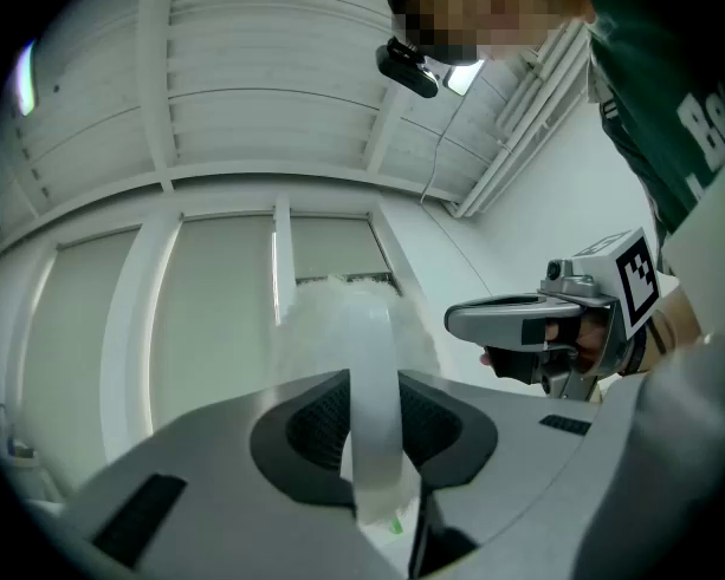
Out of the surface at (371, 128) and the surface at (231, 163), the one further from the camera is the surface at (371, 128).
Of the surface at (493, 385) and the surface at (376, 138), the one sitting further away is the surface at (376, 138).
The range from the camera to the surface at (345, 219) is 1468 mm.
Going straight from the surface at (371, 128) to the surface at (493, 385) covers 1998 mm.
